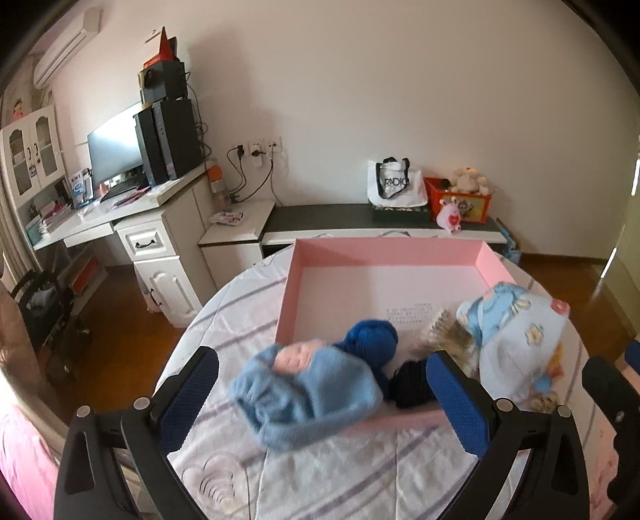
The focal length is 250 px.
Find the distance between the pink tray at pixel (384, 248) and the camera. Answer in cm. Roughly 35.2 centimeters.
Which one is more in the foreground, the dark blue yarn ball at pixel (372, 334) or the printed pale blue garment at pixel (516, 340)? The printed pale blue garment sits closer.
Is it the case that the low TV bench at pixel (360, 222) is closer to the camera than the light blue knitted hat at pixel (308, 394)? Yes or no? No
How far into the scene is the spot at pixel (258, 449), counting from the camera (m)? It's 0.178 meters away.
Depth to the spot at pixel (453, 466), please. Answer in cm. Roughly 14.9 centimeters from the viewpoint.
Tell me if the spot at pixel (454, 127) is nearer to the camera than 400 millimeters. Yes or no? No
